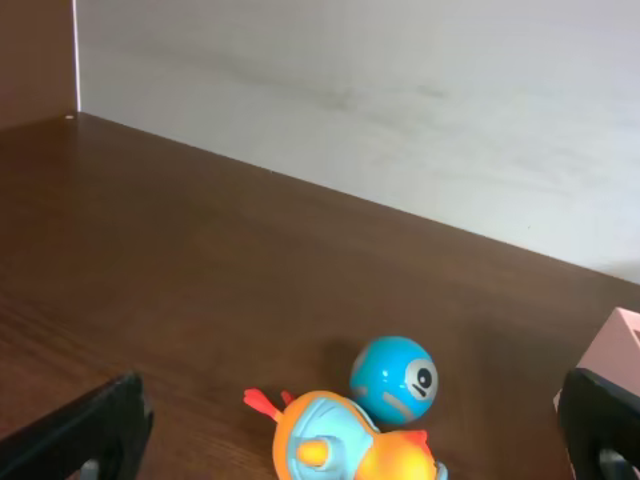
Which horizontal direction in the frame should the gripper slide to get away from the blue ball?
left
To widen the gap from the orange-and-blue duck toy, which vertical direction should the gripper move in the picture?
up
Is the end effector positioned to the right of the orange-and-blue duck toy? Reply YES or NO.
YES
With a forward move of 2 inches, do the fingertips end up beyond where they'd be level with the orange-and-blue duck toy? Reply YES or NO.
NO
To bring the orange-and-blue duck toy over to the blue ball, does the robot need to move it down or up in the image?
up
